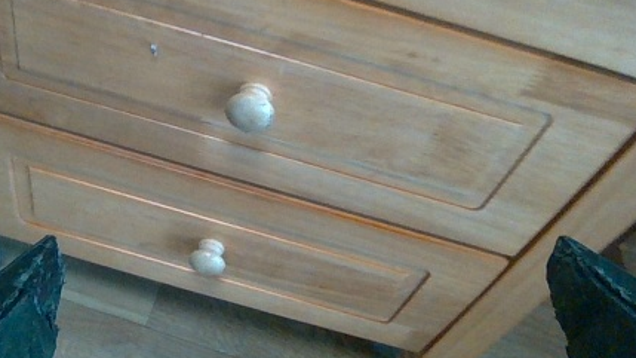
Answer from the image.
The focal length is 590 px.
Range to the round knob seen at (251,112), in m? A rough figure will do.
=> Estimated at 0.30 meters.
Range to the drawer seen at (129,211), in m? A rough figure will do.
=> Estimated at 0.42 meters.
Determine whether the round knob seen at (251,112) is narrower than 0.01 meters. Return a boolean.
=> false
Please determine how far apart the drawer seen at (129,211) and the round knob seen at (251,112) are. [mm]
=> roughly 157 millimeters
